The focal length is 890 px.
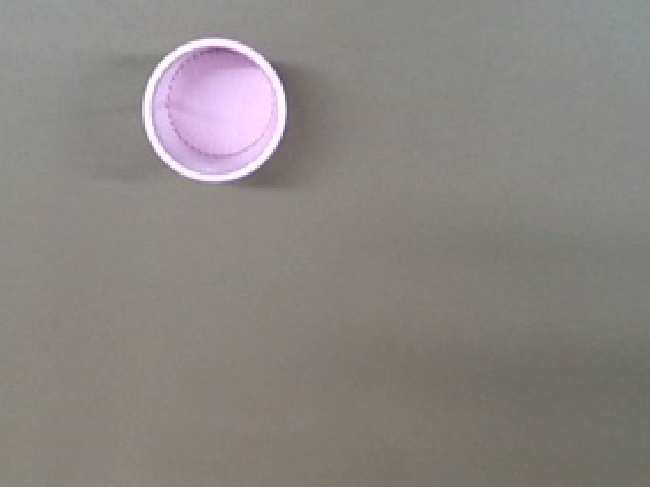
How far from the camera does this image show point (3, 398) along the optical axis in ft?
2.241

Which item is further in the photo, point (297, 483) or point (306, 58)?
point (297, 483)

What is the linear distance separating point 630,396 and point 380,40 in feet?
1.113

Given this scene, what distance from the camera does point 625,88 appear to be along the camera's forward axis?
67.1 cm

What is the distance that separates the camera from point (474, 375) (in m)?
0.708

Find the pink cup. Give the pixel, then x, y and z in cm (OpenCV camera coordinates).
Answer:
[219, 111], at (-7.7, -9.6, 64.2)

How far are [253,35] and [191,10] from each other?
4.8 centimetres

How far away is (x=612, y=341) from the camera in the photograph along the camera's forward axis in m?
0.711

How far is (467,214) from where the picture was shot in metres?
0.681

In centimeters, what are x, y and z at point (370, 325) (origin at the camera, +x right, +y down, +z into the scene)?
(3.4, 6.3, 69.3)

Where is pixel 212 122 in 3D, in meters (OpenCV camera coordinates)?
(-0.082, -0.088, 0.645)

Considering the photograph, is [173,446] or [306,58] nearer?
[306,58]

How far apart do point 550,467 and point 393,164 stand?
276 mm

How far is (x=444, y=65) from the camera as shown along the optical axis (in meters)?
0.657

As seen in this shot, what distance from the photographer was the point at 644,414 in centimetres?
72.6

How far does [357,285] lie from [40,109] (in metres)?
0.272

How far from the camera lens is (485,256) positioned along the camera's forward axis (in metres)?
0.689
